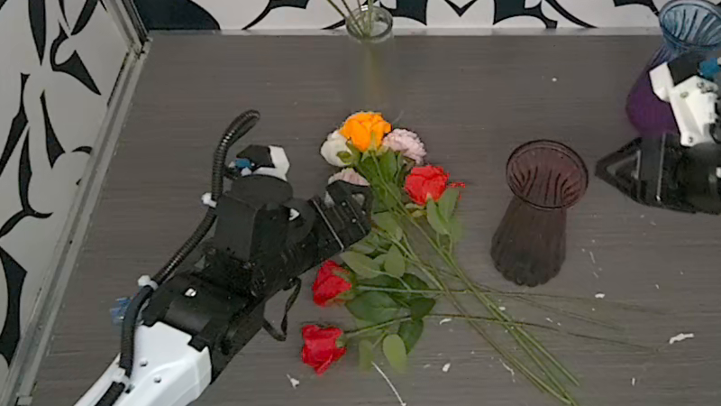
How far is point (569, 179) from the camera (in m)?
0.825
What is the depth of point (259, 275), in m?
0.634
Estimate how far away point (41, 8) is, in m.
1.006
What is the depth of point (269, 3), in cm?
124.4
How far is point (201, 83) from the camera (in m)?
1.224
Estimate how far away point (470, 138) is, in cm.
108.8
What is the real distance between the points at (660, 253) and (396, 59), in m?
0.479
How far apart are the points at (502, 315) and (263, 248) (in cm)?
39.7
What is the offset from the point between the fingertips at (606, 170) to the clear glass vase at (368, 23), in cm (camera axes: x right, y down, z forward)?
-27.4, -18.7, 29.3
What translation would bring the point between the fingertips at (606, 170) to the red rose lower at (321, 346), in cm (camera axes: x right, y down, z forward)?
-31.7, 22.8, 13.3
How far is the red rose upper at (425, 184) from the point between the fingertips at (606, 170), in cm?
33.5
